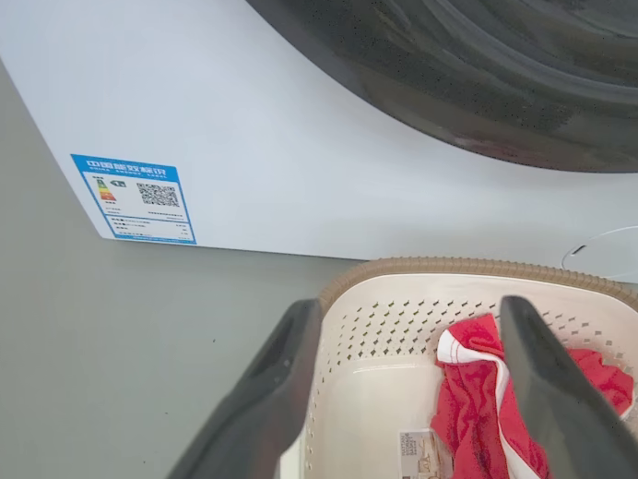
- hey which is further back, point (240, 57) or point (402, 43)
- Point (240, 57).
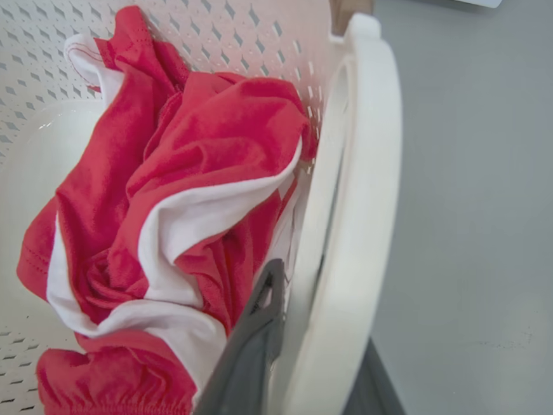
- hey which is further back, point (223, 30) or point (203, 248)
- Point (223, 30).
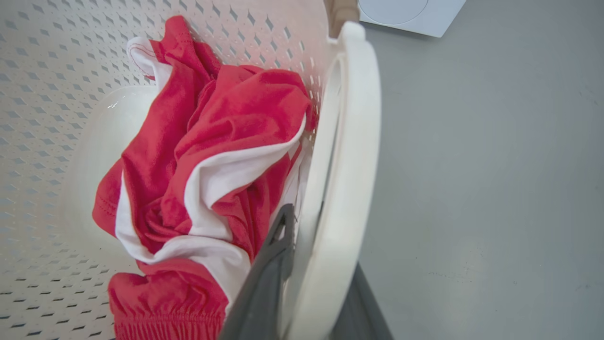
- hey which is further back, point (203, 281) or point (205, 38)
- Point (205, 38).
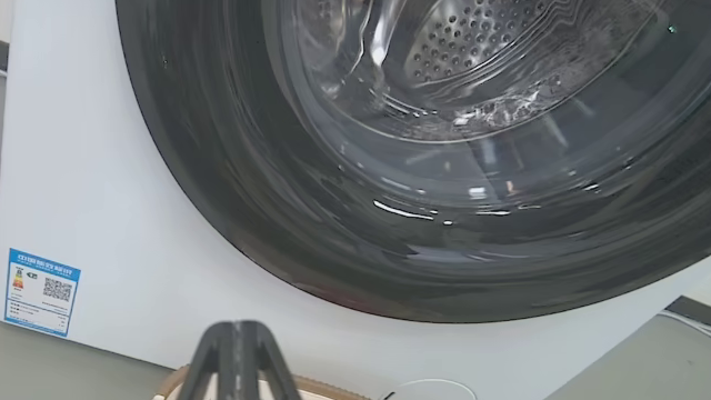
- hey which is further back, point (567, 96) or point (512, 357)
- Point (512, 357).
